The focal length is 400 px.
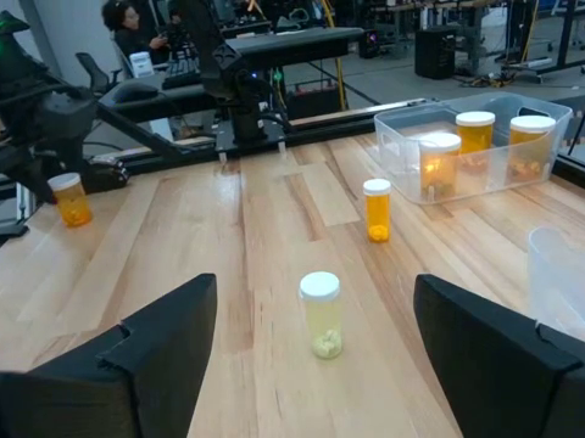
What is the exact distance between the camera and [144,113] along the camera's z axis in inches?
42.69

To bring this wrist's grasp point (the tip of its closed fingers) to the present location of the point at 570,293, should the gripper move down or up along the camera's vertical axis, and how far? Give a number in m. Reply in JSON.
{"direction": "down", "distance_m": 0.024}

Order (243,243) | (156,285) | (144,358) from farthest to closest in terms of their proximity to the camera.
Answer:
(243,243), (156,285), (144,358)

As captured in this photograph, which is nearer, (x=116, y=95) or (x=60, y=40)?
(x=116, y=95)

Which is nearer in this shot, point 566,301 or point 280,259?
point 566,301

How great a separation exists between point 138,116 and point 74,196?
0.603 metres

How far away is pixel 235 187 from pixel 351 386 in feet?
1.300

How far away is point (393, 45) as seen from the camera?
5.042 meters

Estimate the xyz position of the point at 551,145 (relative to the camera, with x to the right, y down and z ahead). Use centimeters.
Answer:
(29.8, -8.5, 45.9)

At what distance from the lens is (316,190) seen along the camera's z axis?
0.560m

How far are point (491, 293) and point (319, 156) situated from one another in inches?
16.25

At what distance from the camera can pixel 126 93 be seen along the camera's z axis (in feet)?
3.702

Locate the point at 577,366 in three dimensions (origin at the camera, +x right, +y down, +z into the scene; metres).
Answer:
(0.043, 0.022, 0.060)

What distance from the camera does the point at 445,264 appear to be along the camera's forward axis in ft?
1.208

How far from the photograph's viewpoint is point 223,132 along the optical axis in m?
0.779

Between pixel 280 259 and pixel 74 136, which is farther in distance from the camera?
pixel 74 136

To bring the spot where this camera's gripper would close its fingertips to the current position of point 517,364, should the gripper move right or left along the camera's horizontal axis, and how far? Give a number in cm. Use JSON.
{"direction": "right", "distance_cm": 3.0}

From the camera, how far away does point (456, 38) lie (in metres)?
4.211

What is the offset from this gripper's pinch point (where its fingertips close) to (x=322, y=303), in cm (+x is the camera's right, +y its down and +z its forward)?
(1.1, 3.8, 15.9)

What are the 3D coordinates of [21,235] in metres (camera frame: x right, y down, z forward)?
(-0.392, 0.024, 0.563)

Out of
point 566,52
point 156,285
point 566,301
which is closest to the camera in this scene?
point 566,301

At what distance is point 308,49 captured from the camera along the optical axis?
1.160m

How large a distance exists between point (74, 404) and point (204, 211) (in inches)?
20.30

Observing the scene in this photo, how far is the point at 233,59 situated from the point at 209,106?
43.0 centimetres

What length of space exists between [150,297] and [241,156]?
39.8cm

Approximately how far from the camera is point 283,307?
35.0 cm

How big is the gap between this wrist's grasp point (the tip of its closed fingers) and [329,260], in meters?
0.295
